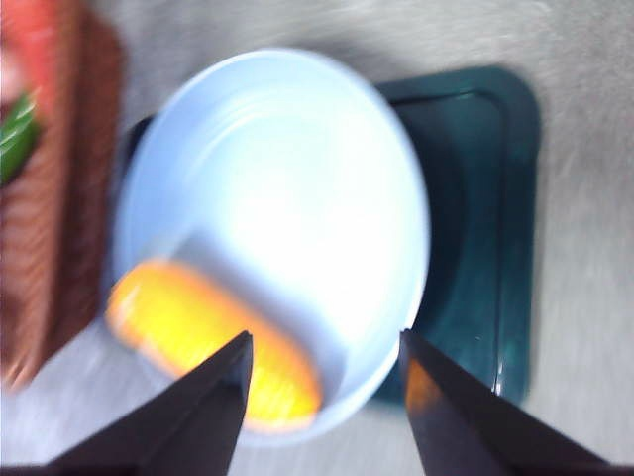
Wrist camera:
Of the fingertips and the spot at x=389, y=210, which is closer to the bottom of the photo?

The fingertips.

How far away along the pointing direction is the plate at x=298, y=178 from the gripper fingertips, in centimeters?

13.5 centimeters.

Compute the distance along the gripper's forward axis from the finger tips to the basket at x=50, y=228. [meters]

0.154 meters.

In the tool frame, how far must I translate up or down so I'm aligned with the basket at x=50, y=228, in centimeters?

Down: 2.3 centimeters.

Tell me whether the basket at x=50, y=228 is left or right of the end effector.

Left.

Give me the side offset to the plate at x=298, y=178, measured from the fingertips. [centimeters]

Left: 1.5 centimeters.

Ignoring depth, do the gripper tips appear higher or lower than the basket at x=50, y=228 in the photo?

Lower.

